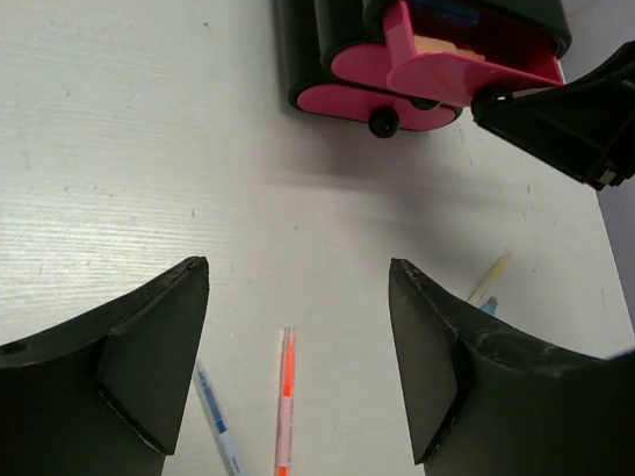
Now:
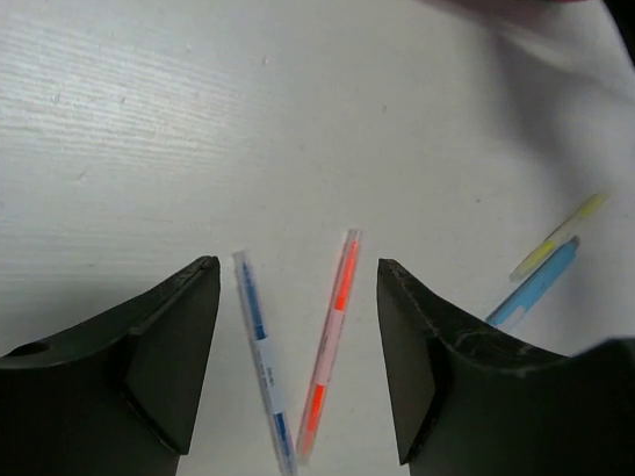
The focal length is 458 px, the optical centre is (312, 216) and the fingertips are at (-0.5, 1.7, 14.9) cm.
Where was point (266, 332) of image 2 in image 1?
[226, 425]
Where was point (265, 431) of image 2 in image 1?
out of view
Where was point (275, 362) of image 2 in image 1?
[239, 451]
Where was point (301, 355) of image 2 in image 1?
[261, 442]
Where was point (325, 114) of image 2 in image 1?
[248, 242]
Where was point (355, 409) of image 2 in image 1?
out of view
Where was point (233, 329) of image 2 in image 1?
[198, 427]
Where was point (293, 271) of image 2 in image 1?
[242, 370]
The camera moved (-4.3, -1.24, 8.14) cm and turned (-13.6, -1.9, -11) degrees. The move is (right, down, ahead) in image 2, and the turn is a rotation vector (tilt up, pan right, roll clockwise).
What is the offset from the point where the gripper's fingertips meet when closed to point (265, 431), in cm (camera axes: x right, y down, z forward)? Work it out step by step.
Match in image 1: out of view, so can't triangulate
Depth by eye ~ 27.7 cm
Right of the camera = (x - centre x) * depth / focal length = (265 - 312) * 27.7 / 458 = -2.8 cm
Down from the camera = (y - centre y) * depth / focal length = (431 - 216) * 27.7 / 458 = 13.0 cm
From the fingertips = (right, down, depth) - fingertips = (-2.8, 13.0, 27.7) - (-0.5, 1.7, 14.9) = (-2.3, 11.3, 12.8) cm
Would the fingertips close on that exact spot? no
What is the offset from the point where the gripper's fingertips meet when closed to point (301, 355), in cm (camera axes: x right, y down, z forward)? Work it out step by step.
Match in image 1: (261, 442)
Lens distortion: small
Corrected for the turn = (261, 442) rotated by (13.6, 1.9, 11) degrees = (251, 308)
Disparity in x = 251 - 301 = -50 px
Pixels from centre = 251 - 312 = -61 px
Depth = (focal length * move right - pixels from centre * move ahead) / disparity = (458 * (-4.3) - (-61) * 8.14) / (-50) = (-1969.4 - (-496.54)) / (-50) = -1472.86 / (-50) = 29.5 cm
Right of the camera = (x - centre x) * depth / focal length = (301 - 312) * 29.5 / 458 = -0.7 cm
Down from the camera = (y - centre y) * depth / focal length = (355 - 216) * 29.5 / 458 = 9.0 cm
From the fingertips = (right, down, depth) - fingertips = (-0.7, 9.0, 29.5) - (-0.5, 1.7, 14.9) = (-0.2, 7.3, 14.6) cm
Would the fingertips close on that exact spot? no
